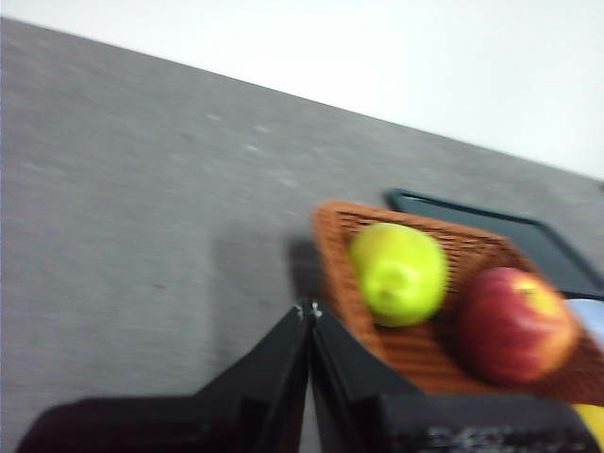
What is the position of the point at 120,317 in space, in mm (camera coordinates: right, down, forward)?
(-113, 54, 257)

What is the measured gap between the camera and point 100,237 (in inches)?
12.08

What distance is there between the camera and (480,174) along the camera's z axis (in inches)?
28.98

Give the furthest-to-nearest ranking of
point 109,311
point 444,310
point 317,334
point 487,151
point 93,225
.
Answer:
1. point 487,151
2. point 444,310
3. point 93,225
4. point 109,311
5. point 317,334

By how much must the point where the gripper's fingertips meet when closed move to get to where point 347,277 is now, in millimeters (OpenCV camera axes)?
(23, 3, 121)

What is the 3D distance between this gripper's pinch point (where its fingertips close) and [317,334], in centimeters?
2.6

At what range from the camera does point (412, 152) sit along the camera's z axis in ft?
2.341

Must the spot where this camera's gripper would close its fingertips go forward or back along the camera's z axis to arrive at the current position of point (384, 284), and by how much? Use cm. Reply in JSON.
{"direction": "forward", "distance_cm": 13.1}

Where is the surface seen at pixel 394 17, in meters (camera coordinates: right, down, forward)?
(0.140, -0.343, 0.703)

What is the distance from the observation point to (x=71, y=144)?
392mm

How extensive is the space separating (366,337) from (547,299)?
0.462 feet

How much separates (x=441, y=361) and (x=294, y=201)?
216 millimetres

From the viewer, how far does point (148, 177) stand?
1.278ft

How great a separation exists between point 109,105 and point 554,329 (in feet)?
1.565

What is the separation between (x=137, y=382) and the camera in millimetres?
228

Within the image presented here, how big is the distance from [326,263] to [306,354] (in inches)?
6.04

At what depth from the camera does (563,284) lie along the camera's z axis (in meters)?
0.488

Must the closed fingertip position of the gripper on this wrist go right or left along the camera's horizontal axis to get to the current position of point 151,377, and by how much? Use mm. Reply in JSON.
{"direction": "left", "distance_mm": 85}

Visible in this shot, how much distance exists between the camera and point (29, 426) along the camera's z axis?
0.194m

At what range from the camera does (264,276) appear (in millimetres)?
331

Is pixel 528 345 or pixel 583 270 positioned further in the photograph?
pixel 583 270

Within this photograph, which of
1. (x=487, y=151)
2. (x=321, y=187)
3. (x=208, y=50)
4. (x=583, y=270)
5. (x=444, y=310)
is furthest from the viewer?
(x=487, y=151)

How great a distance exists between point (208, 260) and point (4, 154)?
0.630 feet

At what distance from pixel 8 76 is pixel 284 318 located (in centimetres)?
50.3

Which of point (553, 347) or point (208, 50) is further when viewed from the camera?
point (208, 50)

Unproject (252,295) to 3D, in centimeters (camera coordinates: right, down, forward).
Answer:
(-4.1, 5.0, 31.0)
